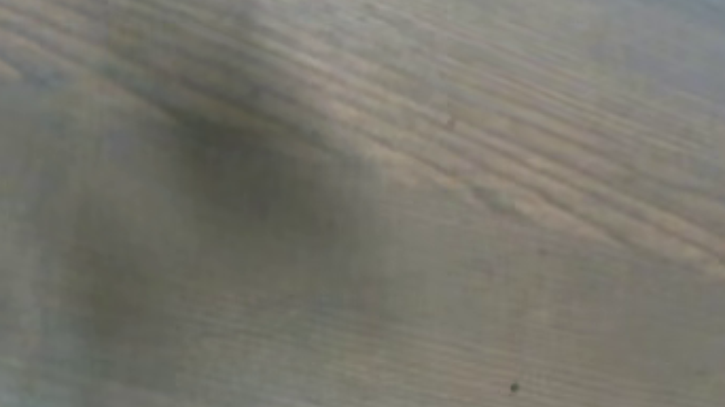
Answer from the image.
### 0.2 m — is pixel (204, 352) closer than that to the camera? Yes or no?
No.

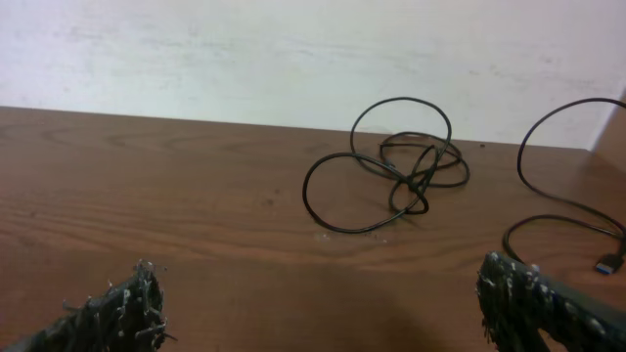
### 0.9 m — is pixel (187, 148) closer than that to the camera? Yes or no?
Yes.

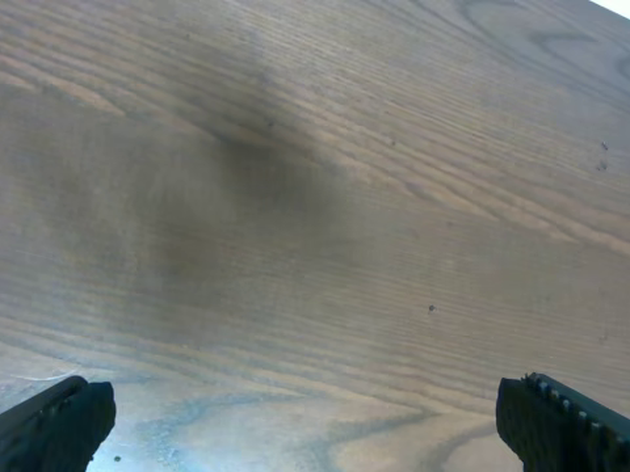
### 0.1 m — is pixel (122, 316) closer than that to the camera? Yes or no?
No.

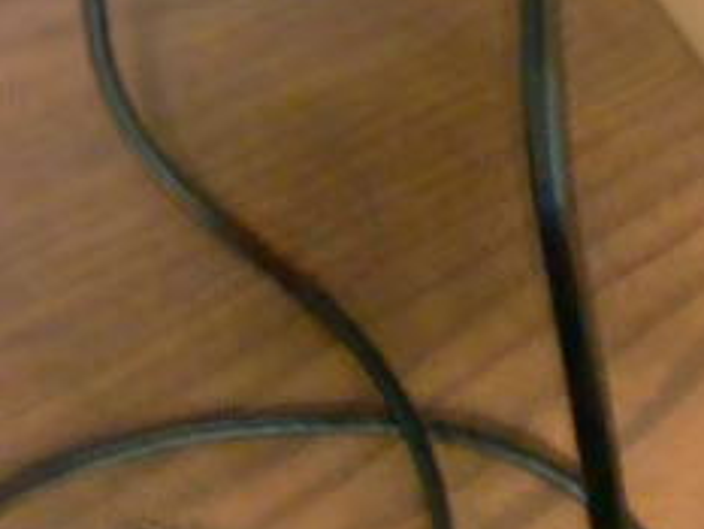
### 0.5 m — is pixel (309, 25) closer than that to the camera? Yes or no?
Yes.

